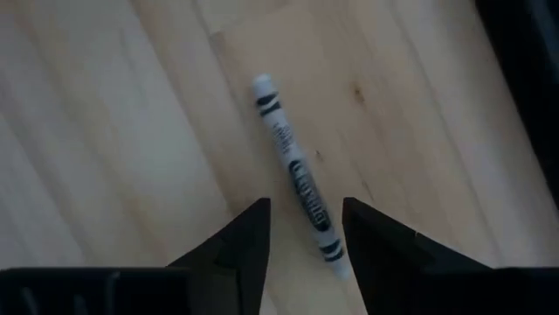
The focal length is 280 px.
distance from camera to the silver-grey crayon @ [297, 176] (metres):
0.12
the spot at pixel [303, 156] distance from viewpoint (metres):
0.12
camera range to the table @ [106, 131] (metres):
0.11
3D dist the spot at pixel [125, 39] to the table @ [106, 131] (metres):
0.04
